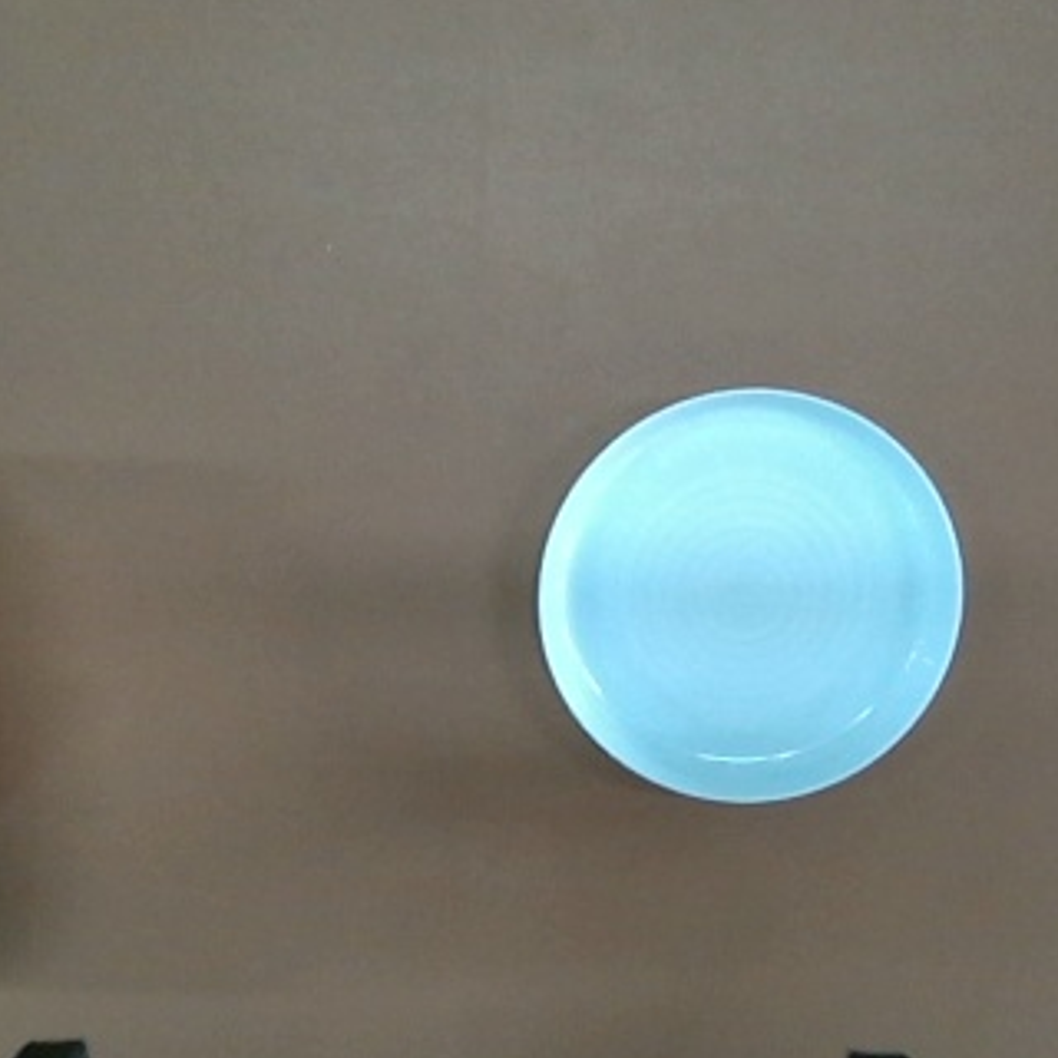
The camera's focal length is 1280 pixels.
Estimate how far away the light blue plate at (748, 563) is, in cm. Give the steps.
Actual size ≈ 18.5 cm
Edges: (540, 596), (960, 596)
Apparent size = 960 - 540 = 420 px
Depth = focal length * actual size / apparent size = 1280 * 18.5 / 420 = 56.4 cm
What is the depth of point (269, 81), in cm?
53.1
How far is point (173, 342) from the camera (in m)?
0.556
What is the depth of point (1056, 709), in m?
0.587
